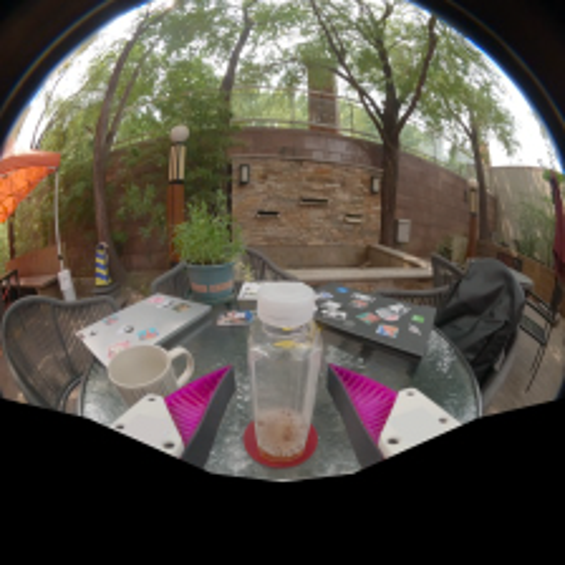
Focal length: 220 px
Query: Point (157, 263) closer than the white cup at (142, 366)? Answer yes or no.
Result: No
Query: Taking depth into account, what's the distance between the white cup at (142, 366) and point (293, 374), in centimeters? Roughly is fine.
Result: Approximately 24 centimeters
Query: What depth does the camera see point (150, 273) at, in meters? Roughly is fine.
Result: Approximately 3.16 meters
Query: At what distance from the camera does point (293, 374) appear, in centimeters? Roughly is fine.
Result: Approximately 13 centimeters
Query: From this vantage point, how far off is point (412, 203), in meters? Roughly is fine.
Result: Approximately 3.63 meters
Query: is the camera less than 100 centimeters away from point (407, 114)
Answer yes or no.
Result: No
